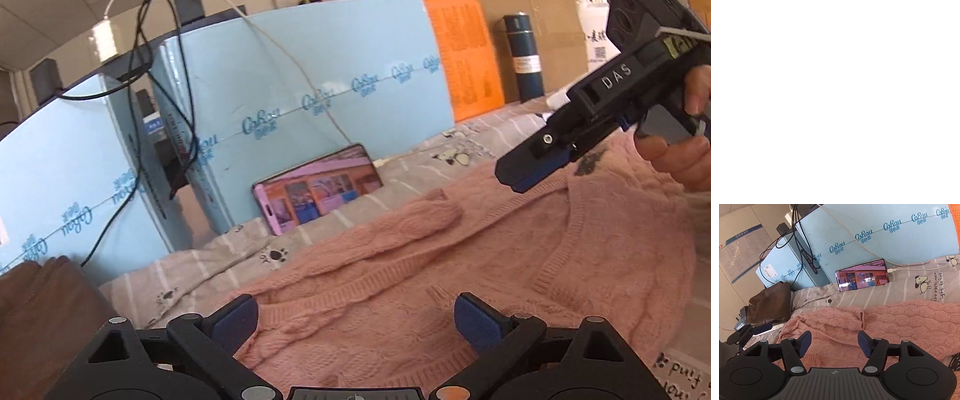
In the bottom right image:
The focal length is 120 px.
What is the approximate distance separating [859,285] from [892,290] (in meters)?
0.110

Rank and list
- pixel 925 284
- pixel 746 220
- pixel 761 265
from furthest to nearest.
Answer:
1. pixel 746 220
2. pixel 761 265
3. pixel 925 284

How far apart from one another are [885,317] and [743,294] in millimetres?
2157

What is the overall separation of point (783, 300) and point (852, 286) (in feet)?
0.870

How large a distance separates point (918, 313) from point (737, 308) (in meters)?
2.183

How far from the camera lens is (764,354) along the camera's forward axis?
2.52 inches

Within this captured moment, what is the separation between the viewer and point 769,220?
198.4 cm

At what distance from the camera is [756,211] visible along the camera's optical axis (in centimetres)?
169.9

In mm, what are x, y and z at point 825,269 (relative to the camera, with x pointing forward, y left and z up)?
(399, 46, 107)

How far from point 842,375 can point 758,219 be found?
9.780 ft

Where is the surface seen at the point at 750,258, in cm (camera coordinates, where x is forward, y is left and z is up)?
(172.3, 156.6, 79.0)

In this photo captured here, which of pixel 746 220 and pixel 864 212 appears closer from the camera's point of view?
pixel 864 212

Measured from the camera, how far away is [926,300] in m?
0.177

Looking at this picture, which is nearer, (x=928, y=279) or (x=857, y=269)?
(x=928, y=279)

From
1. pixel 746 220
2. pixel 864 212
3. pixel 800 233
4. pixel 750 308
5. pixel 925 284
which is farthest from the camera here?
pixel 746 220

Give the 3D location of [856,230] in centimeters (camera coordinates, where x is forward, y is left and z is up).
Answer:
(29.6, -4.7, 19.3)

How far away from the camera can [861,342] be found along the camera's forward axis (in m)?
0.112

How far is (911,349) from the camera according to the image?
0.076 m

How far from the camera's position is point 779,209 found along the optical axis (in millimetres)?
2164

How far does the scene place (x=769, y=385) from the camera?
4.0cm

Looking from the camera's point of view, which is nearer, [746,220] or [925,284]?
[925,284]

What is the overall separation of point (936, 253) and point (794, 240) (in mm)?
472

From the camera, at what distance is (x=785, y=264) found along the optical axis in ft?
1.556
